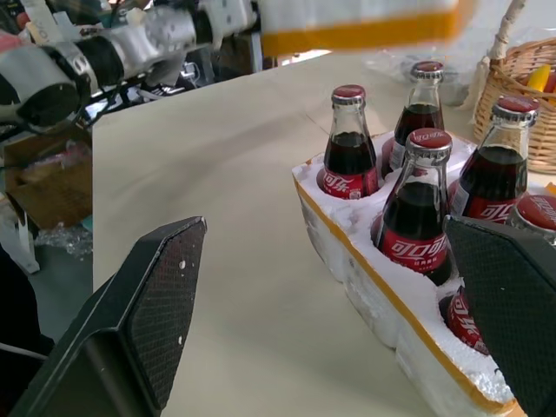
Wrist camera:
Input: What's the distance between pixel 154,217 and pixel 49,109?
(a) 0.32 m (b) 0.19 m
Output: b
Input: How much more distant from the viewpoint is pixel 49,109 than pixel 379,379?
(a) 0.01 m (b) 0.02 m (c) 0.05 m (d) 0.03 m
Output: c
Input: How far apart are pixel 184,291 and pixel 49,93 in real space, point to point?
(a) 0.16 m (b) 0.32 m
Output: b
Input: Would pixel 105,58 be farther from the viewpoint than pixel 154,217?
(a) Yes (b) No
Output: b
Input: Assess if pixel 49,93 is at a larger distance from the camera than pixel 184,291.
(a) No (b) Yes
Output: b
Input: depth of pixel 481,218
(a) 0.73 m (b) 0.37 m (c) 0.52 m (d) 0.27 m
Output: d
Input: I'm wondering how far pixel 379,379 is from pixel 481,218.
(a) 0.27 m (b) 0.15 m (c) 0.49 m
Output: b
